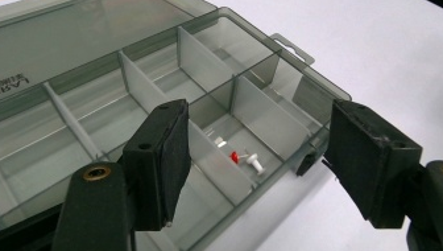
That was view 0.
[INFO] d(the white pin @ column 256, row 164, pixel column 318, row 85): 73 mm
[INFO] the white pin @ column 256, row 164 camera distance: 197 mm
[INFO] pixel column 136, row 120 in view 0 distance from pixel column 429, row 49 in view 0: 322 mm
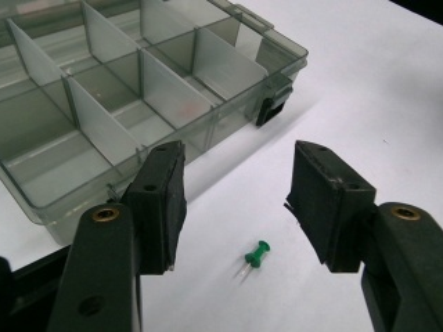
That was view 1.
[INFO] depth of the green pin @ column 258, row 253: 154 mm
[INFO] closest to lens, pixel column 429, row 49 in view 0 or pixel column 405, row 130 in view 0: Pixel column 405, row 130 in view 0
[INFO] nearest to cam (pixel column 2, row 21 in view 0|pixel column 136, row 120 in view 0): Pixel column 136, row 120 in view 0
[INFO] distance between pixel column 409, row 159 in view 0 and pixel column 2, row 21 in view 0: 312 mm
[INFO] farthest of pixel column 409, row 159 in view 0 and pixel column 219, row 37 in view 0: Pixel column 219, row 37 in view 0
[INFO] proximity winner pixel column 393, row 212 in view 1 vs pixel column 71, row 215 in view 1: Pixel column 393, row 212 in view 1
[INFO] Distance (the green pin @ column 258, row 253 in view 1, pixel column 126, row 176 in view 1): 76 mm
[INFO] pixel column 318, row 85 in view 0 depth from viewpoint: 204 mm
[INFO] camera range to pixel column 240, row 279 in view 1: 150 mm
